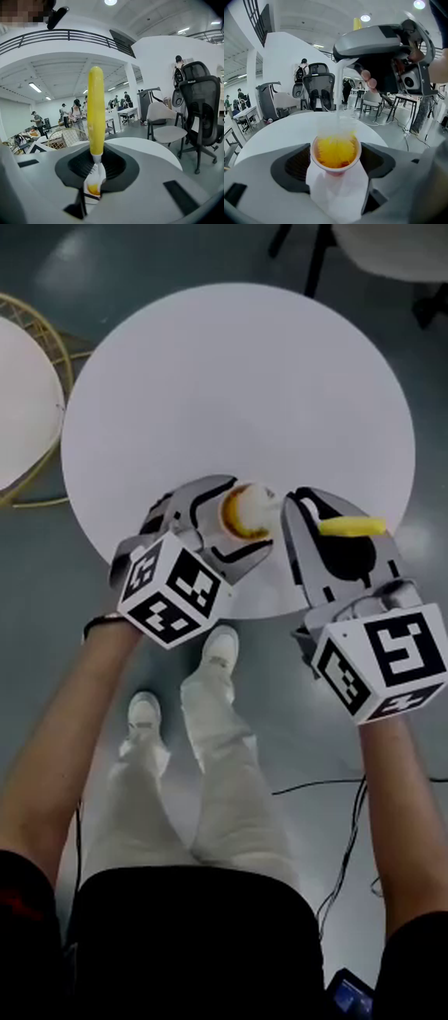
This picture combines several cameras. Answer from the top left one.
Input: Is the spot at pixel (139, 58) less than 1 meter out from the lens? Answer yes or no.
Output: No
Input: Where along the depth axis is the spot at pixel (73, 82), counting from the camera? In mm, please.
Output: Roughly 3311 millimeters from the viewpoint.
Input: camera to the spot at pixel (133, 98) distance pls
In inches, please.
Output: About 105.3 inches from the camera.
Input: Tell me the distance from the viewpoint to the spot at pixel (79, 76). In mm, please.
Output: 2870 millimeters or so.
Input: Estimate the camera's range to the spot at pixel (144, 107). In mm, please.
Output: Close to 2005 millimeters.
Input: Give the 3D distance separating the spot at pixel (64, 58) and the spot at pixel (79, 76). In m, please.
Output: I get 1.489 meters.
